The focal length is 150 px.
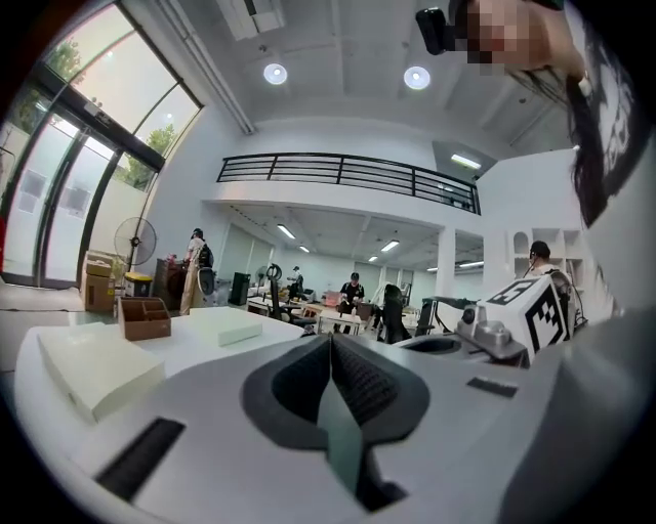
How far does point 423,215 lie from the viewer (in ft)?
7.970

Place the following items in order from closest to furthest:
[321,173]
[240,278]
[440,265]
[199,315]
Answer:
[199,315]
[440,265]
[321,173]
[240,278]

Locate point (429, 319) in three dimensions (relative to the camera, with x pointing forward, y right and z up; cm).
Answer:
(182.1, 140.0, -84.4)

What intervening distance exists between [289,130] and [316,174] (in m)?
1.842

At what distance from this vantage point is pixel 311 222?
425.8cm

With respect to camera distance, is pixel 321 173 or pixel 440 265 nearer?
pixel 440 265

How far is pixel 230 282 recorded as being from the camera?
3.892 metres

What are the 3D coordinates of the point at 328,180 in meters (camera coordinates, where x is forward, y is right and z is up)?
(2.936, 0.002, 1.600)

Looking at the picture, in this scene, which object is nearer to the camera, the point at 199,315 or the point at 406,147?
the point at 199,315

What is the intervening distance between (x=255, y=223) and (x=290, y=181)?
3.141m

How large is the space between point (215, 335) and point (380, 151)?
13.001ft

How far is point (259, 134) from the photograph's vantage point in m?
3.420

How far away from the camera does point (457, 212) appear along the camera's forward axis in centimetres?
235.7

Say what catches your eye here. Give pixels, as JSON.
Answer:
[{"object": "box", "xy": [144, 317]}]

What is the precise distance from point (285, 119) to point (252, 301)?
4543 mm

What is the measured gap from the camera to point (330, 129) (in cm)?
313.6

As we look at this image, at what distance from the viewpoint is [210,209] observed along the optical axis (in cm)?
329.9

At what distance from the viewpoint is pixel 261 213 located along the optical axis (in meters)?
4.159
